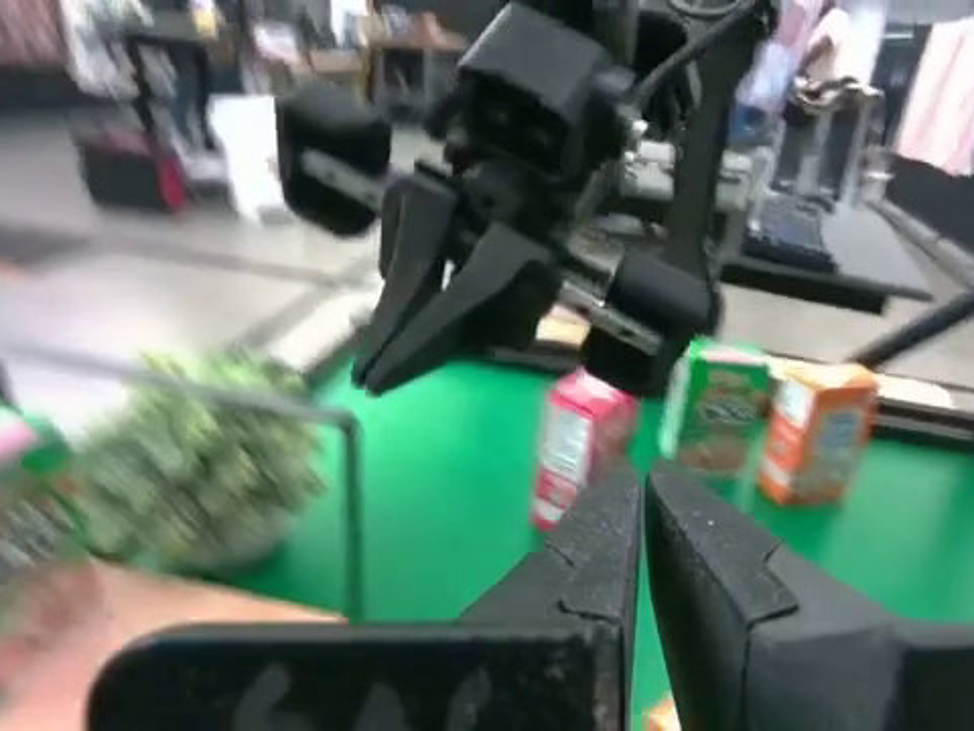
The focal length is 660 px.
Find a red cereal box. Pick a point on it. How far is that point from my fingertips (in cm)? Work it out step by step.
Where the fingertips would meet: at (643, 486), depth ≈ 11.0 cm
Red cereal box: at (591, 413), depth ≈ 45.8 cm
Forward = object depth − fingertip depth = 45.8 − 11.0 = 34.8 cm
Right of the fingertips ≈ -0.4 cm
Down from the fingertips ≈ 1.0 cm
Total distance = √(forward² + right² + down²) = √(34.8² + (-0.4)² + 1.0²) = 34.8 cm
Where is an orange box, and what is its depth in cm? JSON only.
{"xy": [826, 394], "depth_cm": 53.8}
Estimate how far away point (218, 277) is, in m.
3.019
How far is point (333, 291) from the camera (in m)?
3.052
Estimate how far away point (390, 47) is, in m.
4.778
